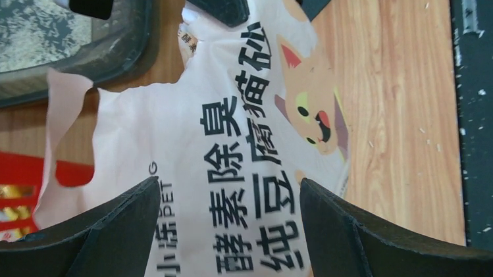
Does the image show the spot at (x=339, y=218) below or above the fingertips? below
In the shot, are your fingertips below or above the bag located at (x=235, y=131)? below
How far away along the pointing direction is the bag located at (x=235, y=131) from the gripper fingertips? around 3.1 centimetres
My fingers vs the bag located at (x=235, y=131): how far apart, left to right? 0.3 centimetres to the right
